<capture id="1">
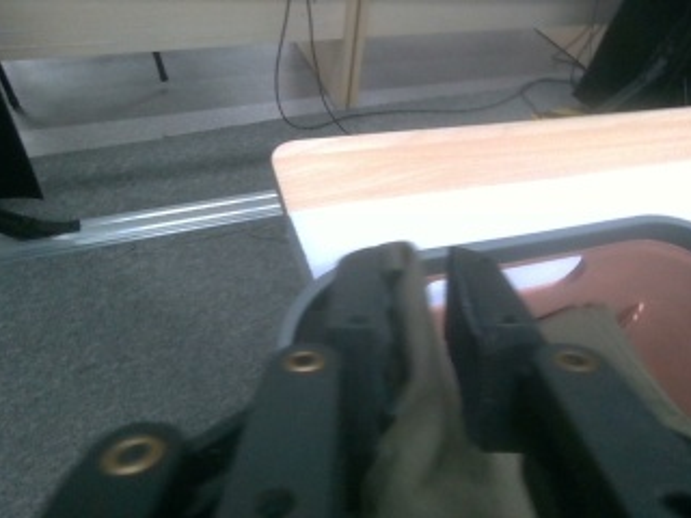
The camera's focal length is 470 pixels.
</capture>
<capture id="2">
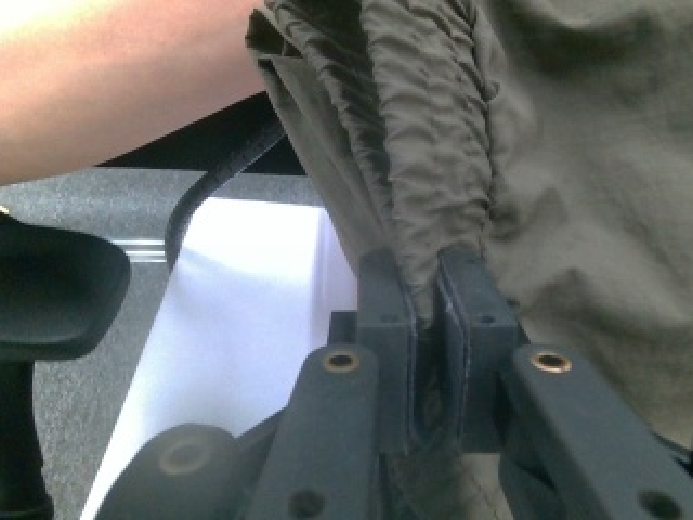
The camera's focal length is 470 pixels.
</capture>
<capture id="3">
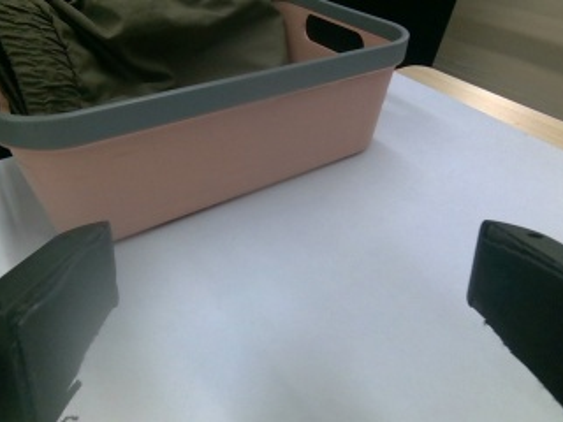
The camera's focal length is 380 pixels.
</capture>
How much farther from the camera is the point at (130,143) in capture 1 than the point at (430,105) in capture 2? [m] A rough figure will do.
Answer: 1.2 meters
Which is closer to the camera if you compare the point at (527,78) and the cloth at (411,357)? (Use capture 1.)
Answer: the cloth at (411,357)
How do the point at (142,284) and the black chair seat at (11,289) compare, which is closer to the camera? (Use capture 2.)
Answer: the black chair seat at (11,289)
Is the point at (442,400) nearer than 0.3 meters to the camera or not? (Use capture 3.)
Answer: yes
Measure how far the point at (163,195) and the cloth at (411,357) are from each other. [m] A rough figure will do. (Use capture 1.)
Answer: 1.2 meters
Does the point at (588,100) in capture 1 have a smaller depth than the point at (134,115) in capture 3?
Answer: no
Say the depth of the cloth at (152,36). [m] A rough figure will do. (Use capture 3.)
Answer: 0.3 meters
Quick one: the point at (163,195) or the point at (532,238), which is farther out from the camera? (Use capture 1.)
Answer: the point at (163,195)
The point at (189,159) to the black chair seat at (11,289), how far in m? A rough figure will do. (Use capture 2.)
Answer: 1.1 meters
